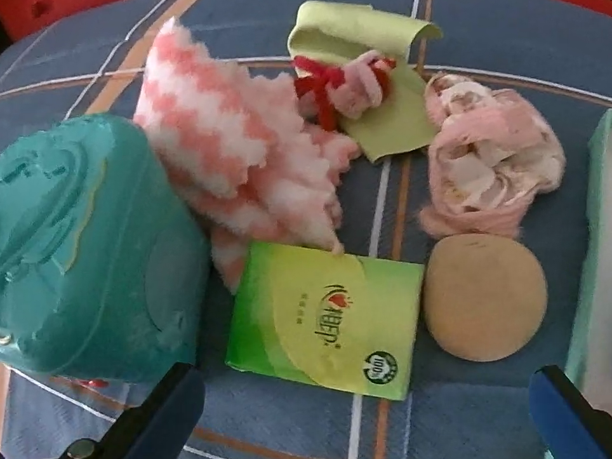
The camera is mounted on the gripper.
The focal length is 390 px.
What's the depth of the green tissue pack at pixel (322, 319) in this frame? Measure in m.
0.127 m.

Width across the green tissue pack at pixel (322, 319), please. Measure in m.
0.044 m.

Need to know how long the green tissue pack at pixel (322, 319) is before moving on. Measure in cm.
6.3 cm.

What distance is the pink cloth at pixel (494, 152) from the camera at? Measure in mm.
144 mm.

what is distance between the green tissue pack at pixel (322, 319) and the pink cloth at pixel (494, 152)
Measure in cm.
9.1 cm.

